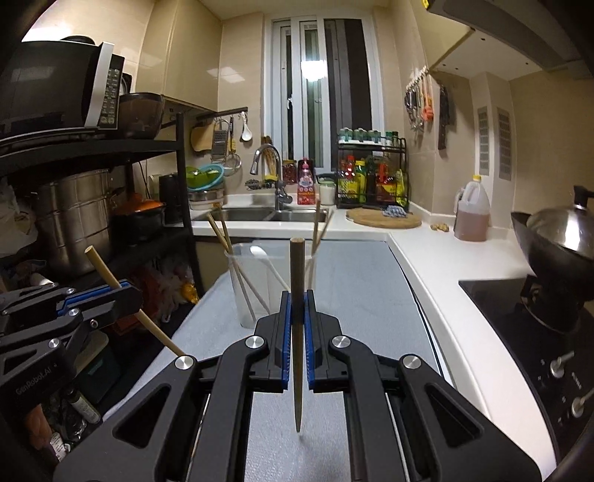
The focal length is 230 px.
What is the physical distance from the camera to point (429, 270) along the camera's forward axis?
493 millimetres

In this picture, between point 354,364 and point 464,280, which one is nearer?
point 354,364

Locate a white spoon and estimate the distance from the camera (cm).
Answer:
(259, 254), 36.0 cm

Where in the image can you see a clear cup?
[255,289]

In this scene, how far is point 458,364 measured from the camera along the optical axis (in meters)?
0.231

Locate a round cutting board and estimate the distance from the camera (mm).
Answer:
[382, 219], 909 mm

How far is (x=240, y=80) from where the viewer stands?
121.2cm

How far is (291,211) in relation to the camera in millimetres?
1274

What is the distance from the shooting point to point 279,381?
0.064 metres

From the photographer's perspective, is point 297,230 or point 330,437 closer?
point 330,437

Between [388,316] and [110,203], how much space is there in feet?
2.807

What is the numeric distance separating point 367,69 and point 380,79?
118mm

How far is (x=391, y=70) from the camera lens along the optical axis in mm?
1045

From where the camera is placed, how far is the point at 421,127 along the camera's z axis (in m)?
0.877

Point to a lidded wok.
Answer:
(557, 238)

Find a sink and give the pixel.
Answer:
(266, 214)

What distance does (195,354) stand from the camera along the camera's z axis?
331mm

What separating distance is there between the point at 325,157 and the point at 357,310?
1.159 meters

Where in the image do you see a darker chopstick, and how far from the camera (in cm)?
(297, 282), 10.7 cm

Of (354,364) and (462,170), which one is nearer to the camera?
(354,364)

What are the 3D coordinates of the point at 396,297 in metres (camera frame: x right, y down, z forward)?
(0.229, 0.129, 0.482)

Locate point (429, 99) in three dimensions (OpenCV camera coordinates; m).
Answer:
(0.564, -0.604, 0.713)

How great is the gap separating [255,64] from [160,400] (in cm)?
167.9
